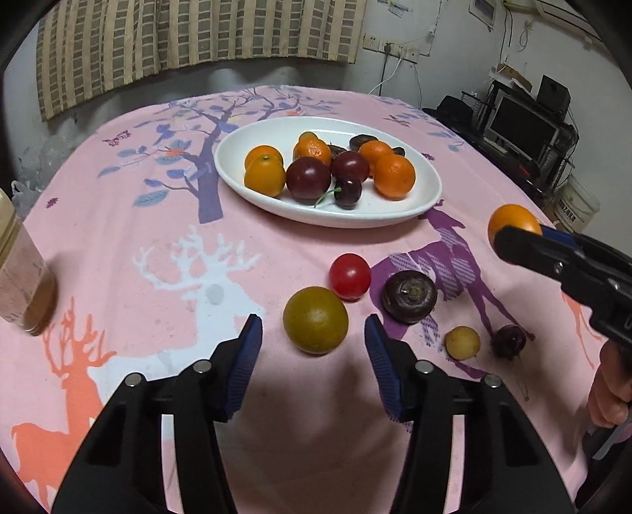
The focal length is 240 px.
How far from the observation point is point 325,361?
0.455 ft

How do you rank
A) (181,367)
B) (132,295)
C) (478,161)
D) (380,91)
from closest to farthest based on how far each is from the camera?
1. (181,367)
2. (132,295)
3. (478,161)
4. (380,91)

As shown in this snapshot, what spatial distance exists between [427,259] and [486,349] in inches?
3.78

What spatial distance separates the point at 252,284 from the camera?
16.7cm

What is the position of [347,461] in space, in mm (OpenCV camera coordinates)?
(19, 110, 98)

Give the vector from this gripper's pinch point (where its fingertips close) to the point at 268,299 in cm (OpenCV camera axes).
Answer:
(-3.0, -0.9, 3.1)

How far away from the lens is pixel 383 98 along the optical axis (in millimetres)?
603

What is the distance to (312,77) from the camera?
867 mm

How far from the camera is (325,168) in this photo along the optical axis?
0.674 feet

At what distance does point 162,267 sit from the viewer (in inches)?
6.46

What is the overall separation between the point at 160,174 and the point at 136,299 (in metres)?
0.177

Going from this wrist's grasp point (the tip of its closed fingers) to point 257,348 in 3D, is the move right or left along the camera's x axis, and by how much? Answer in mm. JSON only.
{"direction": "left", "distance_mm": 26}

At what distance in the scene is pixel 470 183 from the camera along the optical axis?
0.317 metres

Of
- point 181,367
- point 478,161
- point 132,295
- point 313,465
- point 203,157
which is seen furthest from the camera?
point 478,161

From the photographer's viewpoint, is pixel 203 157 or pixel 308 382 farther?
pixel 203 157

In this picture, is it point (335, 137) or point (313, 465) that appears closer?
point (313, 465)

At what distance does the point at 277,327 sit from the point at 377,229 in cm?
12.8

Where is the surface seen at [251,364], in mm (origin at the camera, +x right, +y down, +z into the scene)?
(-27, 46, 98)

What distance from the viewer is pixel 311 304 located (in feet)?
0.416

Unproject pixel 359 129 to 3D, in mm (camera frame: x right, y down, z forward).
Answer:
(71, -201, 330)

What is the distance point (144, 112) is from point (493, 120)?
67.73 inches

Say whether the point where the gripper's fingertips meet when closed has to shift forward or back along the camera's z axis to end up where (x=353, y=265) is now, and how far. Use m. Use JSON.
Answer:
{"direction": "forward", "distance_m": 0.028}

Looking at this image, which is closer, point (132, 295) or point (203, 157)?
point (132, 295)

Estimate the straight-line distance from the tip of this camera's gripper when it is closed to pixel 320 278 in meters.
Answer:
0.051

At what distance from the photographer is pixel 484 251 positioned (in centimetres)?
21.9

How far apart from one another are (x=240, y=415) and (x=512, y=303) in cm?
25.2

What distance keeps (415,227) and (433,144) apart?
292 mm
